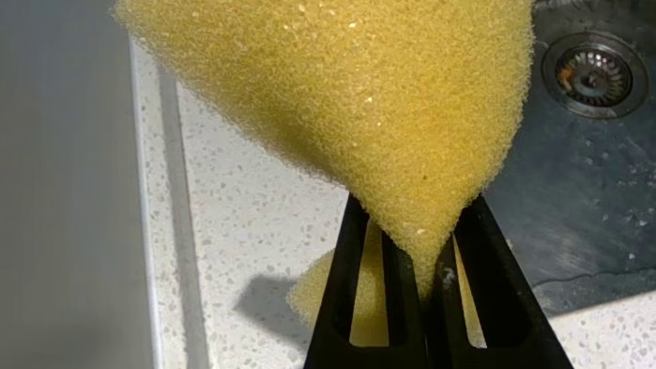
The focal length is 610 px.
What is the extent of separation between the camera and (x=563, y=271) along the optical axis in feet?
1.461

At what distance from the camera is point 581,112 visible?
51.1cm

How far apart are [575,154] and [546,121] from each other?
3.8 cm

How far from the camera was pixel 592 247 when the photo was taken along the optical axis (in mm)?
453

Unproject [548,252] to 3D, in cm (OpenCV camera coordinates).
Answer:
(16.8, 5.1, 45.3)

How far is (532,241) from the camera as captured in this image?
1.502ft

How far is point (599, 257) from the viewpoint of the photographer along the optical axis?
450mm

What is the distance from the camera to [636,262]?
1.465 ft

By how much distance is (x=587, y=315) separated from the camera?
326 mm

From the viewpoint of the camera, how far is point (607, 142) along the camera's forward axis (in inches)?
19.52

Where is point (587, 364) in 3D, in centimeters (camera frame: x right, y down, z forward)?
(13.7, 9.5, 31.4)

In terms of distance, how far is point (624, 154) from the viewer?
0.490 metres

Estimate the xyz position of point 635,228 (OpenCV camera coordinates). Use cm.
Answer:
(24.0, 3.4, 45.9)

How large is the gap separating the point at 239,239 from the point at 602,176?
30.1 cm

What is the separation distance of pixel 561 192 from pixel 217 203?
27.3cm

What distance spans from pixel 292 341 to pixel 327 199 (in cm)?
8.8
